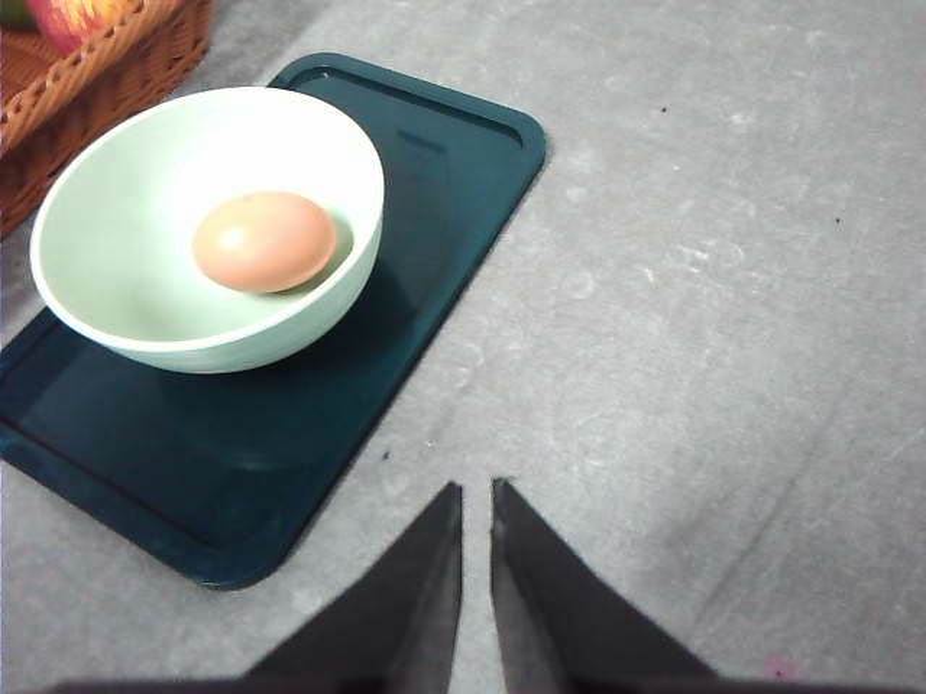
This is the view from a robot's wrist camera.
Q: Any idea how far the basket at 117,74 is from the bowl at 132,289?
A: about 130 millimetres
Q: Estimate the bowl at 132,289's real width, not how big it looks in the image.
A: about 128 millimetres
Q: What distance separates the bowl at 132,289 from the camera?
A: about 273 millimetres
